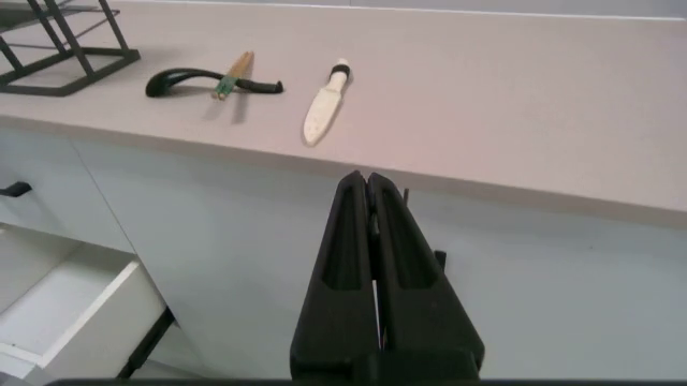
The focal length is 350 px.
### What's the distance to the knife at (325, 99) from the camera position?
0.370 meters

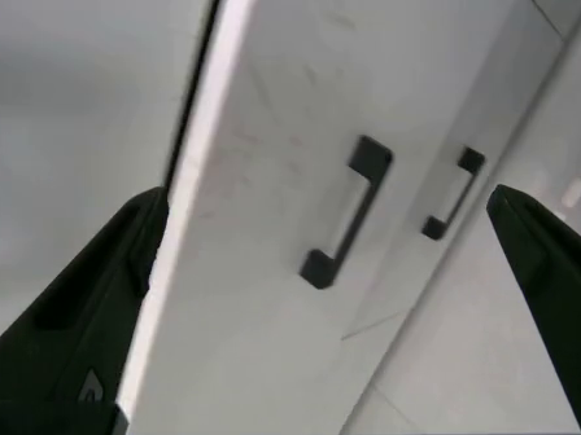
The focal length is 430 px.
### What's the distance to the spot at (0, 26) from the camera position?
0.137 meters

